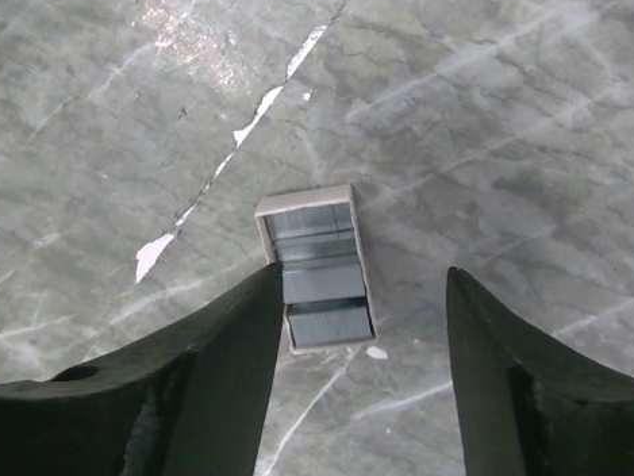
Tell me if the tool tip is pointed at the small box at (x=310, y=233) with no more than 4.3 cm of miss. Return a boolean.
True

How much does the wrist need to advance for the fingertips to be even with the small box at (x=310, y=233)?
I'd say 0.023 m.

